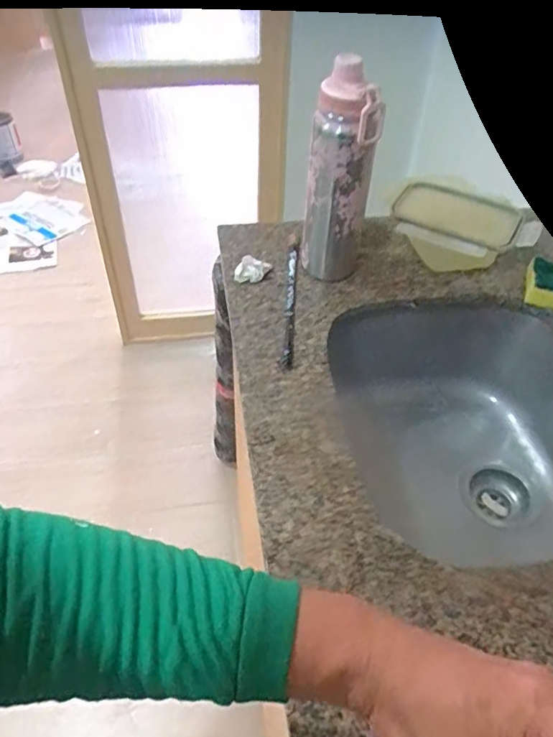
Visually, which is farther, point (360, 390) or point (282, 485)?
point (360, 390)

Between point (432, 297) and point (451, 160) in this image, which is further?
point (451, 160)

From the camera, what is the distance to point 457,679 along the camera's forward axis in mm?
274

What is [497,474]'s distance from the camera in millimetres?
848

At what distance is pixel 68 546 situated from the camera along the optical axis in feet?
0.985

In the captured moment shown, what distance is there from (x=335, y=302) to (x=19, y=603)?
0.568 meters

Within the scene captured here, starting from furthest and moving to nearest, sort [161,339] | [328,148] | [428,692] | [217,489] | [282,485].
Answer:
[161,339]
[217,489]
[328,148]
[282,485]
[428,692]

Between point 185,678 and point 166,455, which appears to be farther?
point 166,455

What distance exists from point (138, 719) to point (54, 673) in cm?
104.7

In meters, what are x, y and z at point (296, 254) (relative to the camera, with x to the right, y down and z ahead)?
(0.030, -0.166, 0.819)

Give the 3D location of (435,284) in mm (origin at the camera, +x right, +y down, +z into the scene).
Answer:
(227, -120, 799)

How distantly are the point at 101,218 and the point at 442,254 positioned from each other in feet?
3.445

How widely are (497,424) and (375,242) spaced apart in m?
0.340

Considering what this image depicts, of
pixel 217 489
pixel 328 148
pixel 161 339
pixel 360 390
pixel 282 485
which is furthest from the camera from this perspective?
pixel 161 339

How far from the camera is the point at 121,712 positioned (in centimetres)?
115.5

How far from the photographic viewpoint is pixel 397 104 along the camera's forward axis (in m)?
1.395

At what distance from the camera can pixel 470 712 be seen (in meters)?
0.261

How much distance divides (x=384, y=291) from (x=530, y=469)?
13.60 inches

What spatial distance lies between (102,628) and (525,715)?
0.207m

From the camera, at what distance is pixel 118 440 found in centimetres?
171.2

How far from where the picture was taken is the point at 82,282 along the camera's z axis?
8.035ft

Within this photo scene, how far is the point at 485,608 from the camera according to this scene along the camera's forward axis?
0.486m

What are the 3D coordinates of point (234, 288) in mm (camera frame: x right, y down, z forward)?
(-58, -110, 774)
